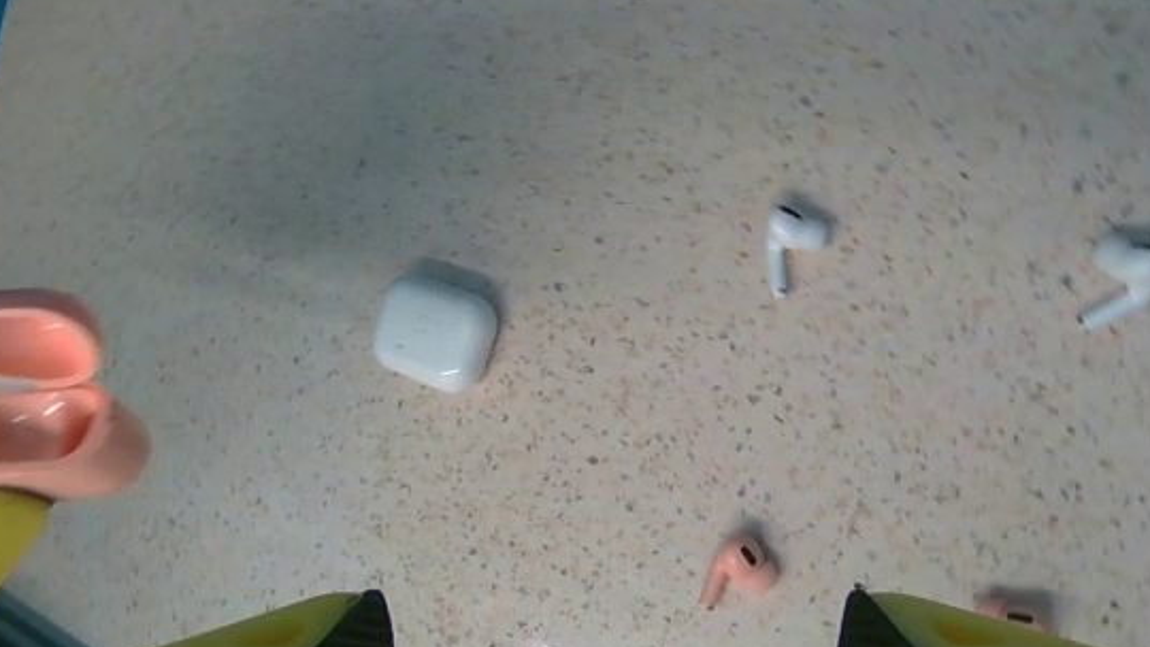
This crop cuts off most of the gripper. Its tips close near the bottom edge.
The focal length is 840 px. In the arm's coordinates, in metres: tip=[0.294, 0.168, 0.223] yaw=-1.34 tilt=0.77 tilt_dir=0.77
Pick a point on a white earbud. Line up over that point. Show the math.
White earbud: pixel (795, 230)
Spot straight below the gripper: (899, 527)
Offset right in the image ≈ -0.025 m
Offset up in the image ≈ 0.103 m
Image right, in the arm's axes = (cos(yaw), sin(yaw)) = (cos(-1.34), sin(-1.34)) = (0.229, -0.973)
Image up, in the arm's axes = (-sin(yaw), cos(yaw)) = (0.973, 0.229)
Move = offset right × image right + offset up × image up = -0.025 × (0.229, -0.973) + 0.103 × (0.973, 0.229) = (0.094, 0.048) m
Goal = tip + move = (0.294, 0.168) + (0.094, 0.048) = (0.388, 0.216) m
Distance to move = √(0.094² + 0.048²) = 0.106 m
Lined up before moving (within 0.02 m)? 0.106 ≥ 0.02, so no
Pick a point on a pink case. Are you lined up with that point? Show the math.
Pink case: pixel (56, 439)
Spot straight below the gripper: (899, 527)
Offset right in the image ≈ -0.143 m
Offset up in the image ≈ 0.027 m
Image right, in the arm's axes = (cos(yaw), sin(yaw)) = (cos(-1.34), sin(-1.34)) = (0.229, -0.973)
Image up, in the arm's axes = (-sin(yaw), cos(yaw)) = (0.973, 0.229)
Move = offset right × image right + offset up × image up = -0.143 × (0.229, -0.973) + 0.027 × (0.973, 0.229) = (-0.006, 0.145) m
Goal = tip + move = (0.294, 0.168) + (-0.006, 0.145) = (0.288, 0.313) m
Distance to move = √((-0.006)² + 0.145²) = 0.145 m
Lined up (within 0.02 m)? 0.145 ≥ 0.02, so no
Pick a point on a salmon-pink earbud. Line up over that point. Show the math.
Salmon-pink earbud: pixel (742, 562)
Spot straight below the gripper: (899, 527)
Offset right in the image ≈ -0.051 m
Offset up in the image ≈ -0.012 m
Image right, in the arm's axes = (cos(yaw), sin(yaw)) = (cos(-1.34), sin(-1.34)) = (0.229, -0.973)
Image up, in the arm's axes = (-sin(yaw), cos(yaw)) = (0.973, 0.229)
Move = offset right × image right + offset up × image up = -0.051 × (0.229, -0.973) + (-0.012) × (0.973, 0.229) = (-0.023, 0.047) m
Goal = tip + move = (0.294, 0.168) + (-0.023, 0.047) = (0.271, 0.215) m
Distance to move = √((-0.023)² + 0.047²) = 0.052 m
Lined up before moving (within 0.02 m)? 0.052 ≥ 0.02, so no
